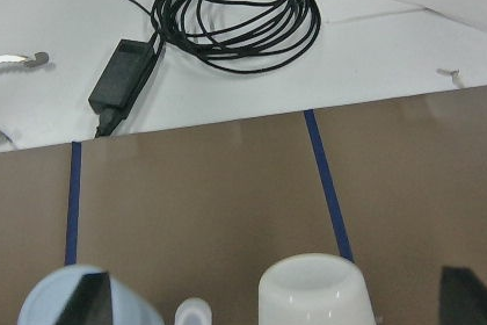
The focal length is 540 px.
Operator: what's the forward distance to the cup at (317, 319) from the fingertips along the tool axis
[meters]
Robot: About 0.118 meters, forward only.
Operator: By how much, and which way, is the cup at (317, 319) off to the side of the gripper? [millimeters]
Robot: Approximately 32 millimeters to the right.
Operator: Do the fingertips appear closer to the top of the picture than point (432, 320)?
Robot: Yes.
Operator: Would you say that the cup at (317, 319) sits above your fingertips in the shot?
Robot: No.
